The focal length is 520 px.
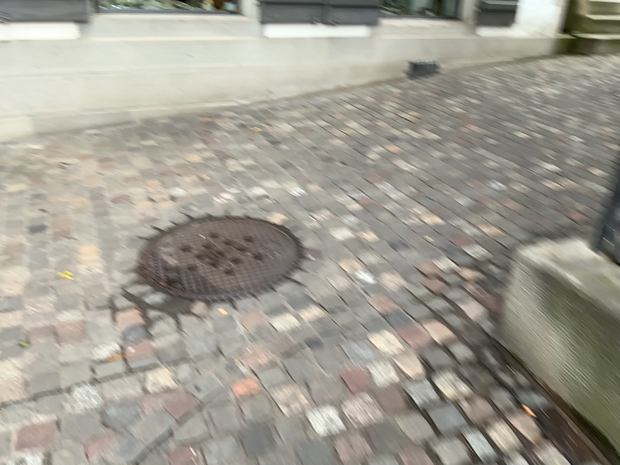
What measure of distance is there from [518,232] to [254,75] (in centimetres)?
275

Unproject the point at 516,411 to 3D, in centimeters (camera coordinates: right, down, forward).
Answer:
(67, 57, 165)

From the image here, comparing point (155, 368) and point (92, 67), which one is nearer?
point (155, 368)

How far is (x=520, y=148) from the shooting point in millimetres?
3625

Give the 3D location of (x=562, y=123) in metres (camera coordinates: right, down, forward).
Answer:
(2.01, -0.85, 4.03)

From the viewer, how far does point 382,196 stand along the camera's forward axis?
2.94 metres

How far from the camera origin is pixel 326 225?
2.66 m

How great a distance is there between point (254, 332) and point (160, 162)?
183 cm

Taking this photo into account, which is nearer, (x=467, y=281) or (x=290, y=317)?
(x=290, y=317)

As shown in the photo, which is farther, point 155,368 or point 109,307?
point 109,307

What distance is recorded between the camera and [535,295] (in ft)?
5.59

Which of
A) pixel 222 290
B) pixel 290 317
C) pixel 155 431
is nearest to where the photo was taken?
pixel 155 431

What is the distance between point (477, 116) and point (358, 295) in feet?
8.97

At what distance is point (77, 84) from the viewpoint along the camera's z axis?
3803mm

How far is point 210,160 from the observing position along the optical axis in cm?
342

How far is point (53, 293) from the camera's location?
82.8 inches

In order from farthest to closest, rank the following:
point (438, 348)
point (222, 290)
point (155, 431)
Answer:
1. point (222, 290)
2. point (438, 348)
3. point (155, 431)

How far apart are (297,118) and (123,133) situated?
1.34 metres

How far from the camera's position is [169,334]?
74.6 inches

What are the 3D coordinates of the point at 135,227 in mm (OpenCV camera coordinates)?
(-853, -26, 2604)

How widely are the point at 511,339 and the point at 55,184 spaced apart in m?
2.61

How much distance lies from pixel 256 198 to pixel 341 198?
478mm

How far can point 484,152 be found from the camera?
11.7 feet
